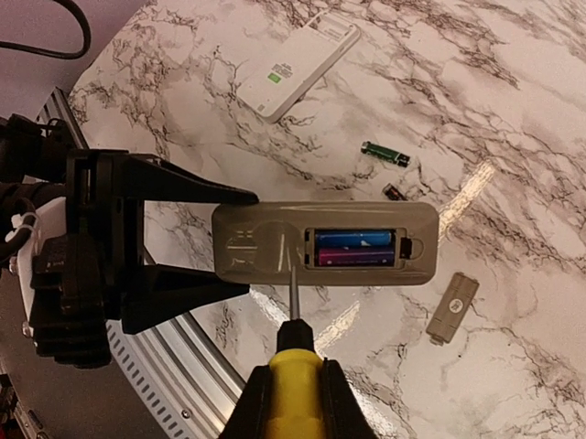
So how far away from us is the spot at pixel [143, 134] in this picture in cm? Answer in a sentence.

The distance from the camera to the spot at pixel [143, 134] comes out to 36.0 cm.

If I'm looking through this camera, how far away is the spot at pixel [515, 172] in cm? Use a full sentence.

Seen from the camera, the spot at pixel [515, 172] lies at a depth of 22.2 cm.

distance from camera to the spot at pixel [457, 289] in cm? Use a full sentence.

The z-distance from the camera to the spot at pixel [457, 289] is 22.4 cm.

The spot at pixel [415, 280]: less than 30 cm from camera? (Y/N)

Y

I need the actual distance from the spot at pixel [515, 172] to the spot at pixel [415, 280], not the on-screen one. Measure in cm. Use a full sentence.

The distance from the spot at pixel [515, 172] to the spot at pixel [415, 280] is 15.4 cm.

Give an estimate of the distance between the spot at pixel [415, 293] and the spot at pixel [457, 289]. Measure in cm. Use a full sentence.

The segment joining the spot at pixel [415, 293] and the spot at pixel [457, 289] has a length of 3.5 cm.

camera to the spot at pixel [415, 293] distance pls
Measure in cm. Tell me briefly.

The depth of the spot at pixel [415, 293] is 23.7 cm.

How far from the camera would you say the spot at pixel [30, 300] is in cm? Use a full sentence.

The estimated depth of the spot at pixel [30, 300] from the camera is 6.9 cm.

